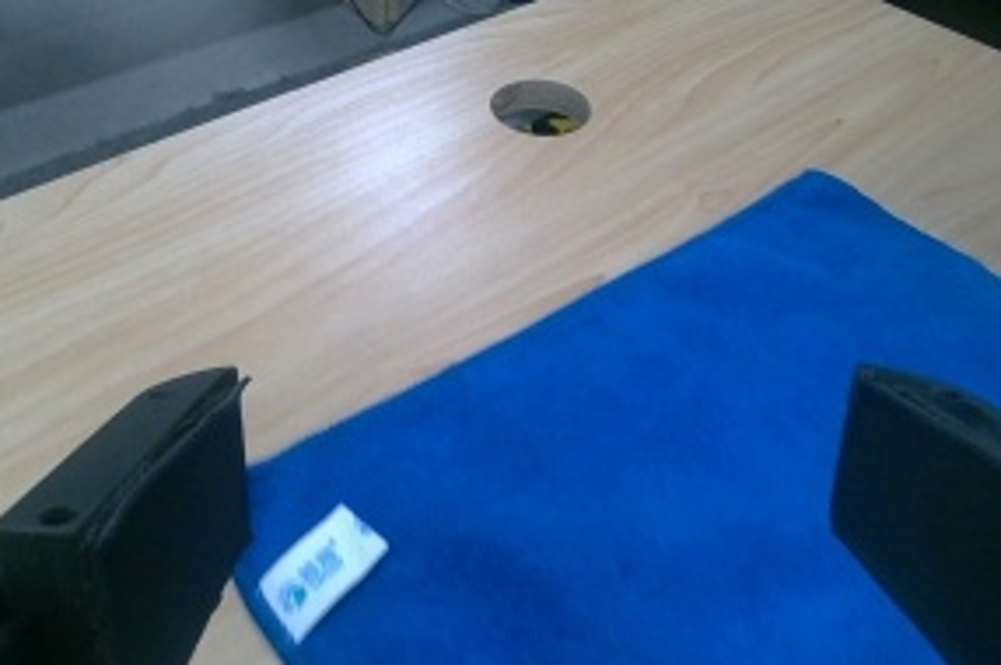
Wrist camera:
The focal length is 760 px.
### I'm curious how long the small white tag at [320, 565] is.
That's around 3.3cm.

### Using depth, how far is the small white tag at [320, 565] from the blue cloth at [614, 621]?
Roughly 8.4cm in a straight line.

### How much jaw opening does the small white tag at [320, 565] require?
It's about 2.0cm across.

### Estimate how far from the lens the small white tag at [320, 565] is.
Roughly 21.6cm from the viewpoint.

